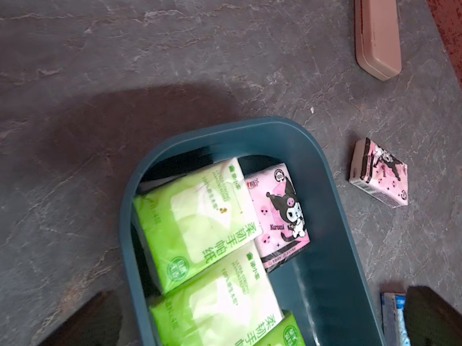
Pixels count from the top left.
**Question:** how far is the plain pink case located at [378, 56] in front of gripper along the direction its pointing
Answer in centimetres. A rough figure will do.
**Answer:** Roughly 35 centimeters.

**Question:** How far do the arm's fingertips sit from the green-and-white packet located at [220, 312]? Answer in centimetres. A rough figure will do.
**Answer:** Roughly 10 centimeters.

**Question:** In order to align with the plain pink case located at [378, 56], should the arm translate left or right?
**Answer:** Right.

